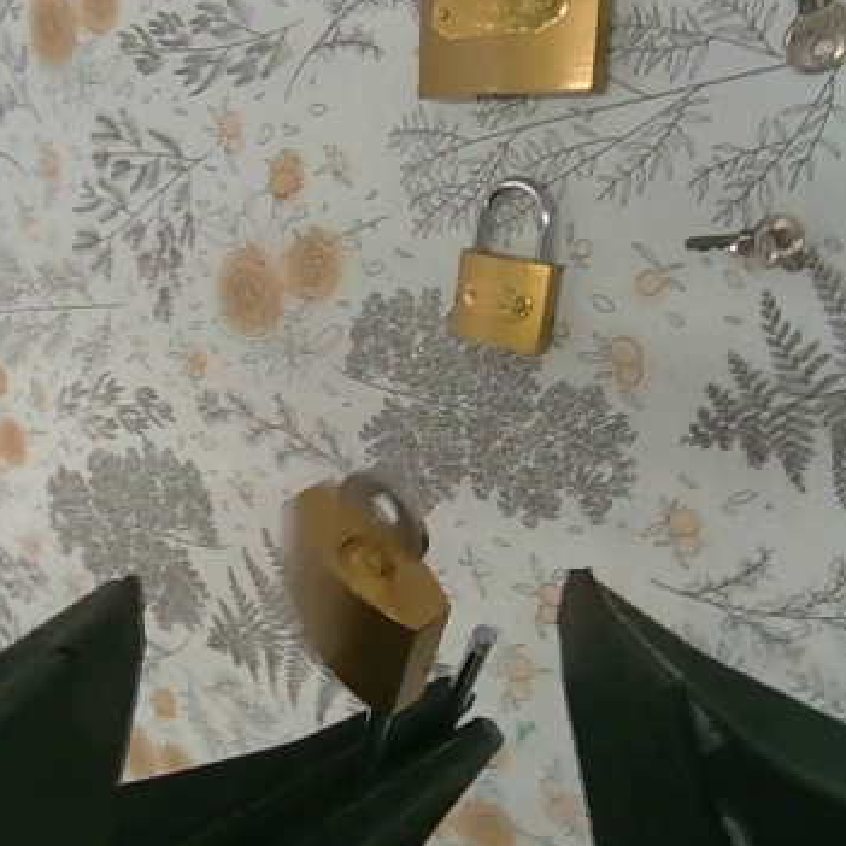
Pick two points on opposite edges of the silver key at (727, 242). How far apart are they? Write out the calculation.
Actual span ≈ 3.4 cm
Edge pixels: (685, 242), (803, 242)
Apparent span = 803 - 685 = 118 px
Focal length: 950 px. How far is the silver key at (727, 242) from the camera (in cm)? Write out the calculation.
Distance from the camera = focal length × actual span / apparent span = 950 × 3.4 / 118 = 27.4 cm
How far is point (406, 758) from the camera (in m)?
0.185
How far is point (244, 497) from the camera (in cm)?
45.5
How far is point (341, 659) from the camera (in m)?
0.149
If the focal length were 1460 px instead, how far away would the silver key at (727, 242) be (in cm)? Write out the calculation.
Distance from the camera = focal length × actual span / apparent span = 1460 × 3.4 / 118 = 42.1 cm
